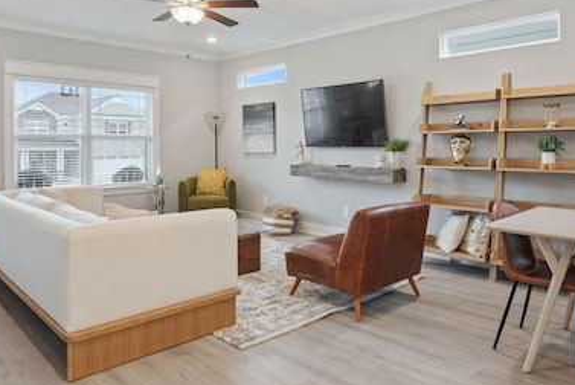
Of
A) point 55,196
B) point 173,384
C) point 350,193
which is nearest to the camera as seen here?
point 173,384

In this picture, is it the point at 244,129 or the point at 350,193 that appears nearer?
the point at 350,193

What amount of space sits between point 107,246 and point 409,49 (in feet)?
12.7

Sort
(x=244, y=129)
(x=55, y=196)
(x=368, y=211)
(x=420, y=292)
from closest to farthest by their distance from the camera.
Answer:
(x=368, y=211) → (x=420, y=292) → (x=55, y=196) → (x=244, y=129)

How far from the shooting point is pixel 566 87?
12.0ft

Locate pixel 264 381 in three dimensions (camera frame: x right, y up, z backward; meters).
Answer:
(-0.11, -1.00, -2.55)

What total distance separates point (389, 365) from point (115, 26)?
5.34m

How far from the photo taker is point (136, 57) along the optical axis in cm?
677

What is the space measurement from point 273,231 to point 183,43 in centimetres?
318

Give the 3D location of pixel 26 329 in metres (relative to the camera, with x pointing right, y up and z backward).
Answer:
(-1.76, -0.90, -3.33)

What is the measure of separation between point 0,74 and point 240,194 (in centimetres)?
362

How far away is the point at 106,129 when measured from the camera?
22.0 ft

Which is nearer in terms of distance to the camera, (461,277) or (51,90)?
(461,277)

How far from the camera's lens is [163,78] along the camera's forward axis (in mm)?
7088

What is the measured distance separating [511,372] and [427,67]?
3297 mm

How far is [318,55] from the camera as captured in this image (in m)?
5.99

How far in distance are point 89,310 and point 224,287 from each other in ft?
2.80

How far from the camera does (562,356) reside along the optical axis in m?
2.69

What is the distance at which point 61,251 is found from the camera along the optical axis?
258 centimetres

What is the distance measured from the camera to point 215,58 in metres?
7.56

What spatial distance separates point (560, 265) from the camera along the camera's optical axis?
96.7 inches

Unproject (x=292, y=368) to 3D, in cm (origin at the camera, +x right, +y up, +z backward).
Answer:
(4, -98, -267)

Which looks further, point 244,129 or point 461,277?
point 244,129
